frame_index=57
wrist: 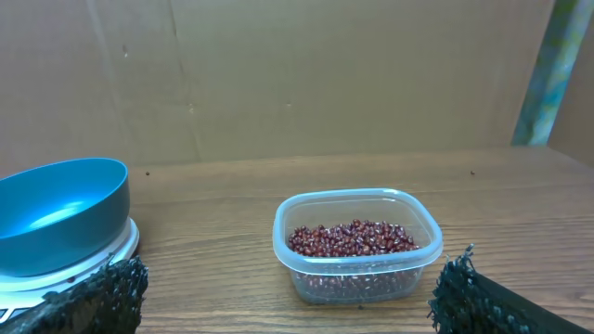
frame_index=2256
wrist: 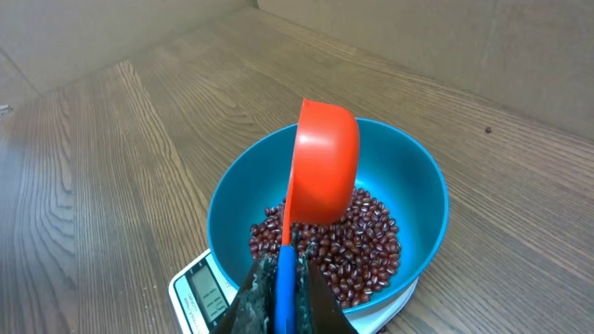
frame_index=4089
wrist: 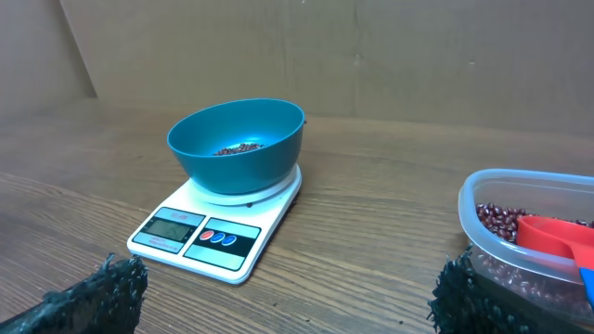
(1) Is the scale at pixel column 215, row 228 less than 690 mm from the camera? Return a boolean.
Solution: True
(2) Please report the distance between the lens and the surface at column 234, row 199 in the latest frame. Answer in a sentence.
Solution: The z-distance from the camera to the surface at column 234, row 199 in the latest frame is 352 mm.
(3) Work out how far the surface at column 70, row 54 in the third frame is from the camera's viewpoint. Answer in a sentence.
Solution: By my estimate, the surface at column 70, row 54 in the third frame is 913 mm from the camera.
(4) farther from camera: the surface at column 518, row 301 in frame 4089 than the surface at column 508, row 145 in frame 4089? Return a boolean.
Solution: False
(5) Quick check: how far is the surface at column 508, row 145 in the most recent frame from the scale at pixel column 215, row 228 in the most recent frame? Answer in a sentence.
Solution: The distance of the surface at column 508, row 145 in the most recent frame from the scale at pixel column 215, row 228 in the most recent frame is about 463 mm.
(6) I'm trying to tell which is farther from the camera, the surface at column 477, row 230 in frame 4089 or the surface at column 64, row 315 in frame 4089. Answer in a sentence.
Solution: Out of the surface at column 477, row 230 in frame 4089 and the surface at column 64, row 315 in frame 4089, the one further from the camera is the surface at column 477, row 230 in frame 4089.
